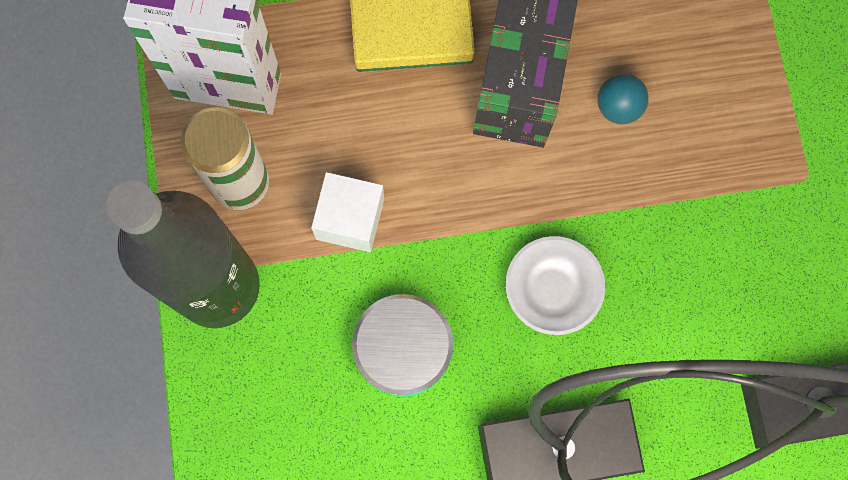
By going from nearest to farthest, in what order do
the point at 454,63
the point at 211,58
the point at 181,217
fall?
the point at 181,217
the point at 211,58
the point at 454,63

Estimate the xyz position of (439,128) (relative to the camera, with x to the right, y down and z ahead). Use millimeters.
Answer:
(14, -101, 999)

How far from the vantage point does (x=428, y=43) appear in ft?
3.243

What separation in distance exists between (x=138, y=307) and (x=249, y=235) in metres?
1.005

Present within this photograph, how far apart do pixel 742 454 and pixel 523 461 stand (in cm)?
19.7

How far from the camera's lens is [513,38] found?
3.017 feet

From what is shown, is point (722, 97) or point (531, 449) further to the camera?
point (722, 97)

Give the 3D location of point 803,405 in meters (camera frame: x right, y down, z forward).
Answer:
(0.313, 0.136, 0.912)

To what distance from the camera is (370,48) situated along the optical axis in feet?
3.238

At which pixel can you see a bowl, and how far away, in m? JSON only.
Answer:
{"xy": [555, 285], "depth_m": 0.968}

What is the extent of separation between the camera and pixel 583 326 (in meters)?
0.938

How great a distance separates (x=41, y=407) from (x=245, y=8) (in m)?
1.260

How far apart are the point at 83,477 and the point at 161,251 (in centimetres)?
125.2

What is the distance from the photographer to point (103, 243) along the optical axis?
6.357 feet

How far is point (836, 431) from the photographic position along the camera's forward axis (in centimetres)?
90.8

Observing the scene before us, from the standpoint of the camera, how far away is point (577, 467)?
895 millimetres

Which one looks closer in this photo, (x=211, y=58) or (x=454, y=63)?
(x=211, y=58)

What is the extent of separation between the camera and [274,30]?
1017 mm

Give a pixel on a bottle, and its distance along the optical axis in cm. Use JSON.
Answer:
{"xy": [183, 254], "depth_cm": 74.8}
